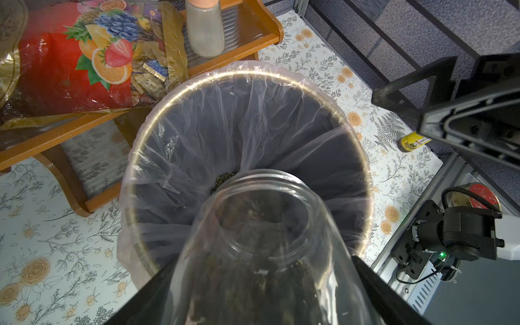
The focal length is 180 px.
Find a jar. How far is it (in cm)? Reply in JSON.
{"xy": [204, 26], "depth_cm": 29.8}
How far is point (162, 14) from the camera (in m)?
0.30
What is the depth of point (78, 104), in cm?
23.6
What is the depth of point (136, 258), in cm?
13.2
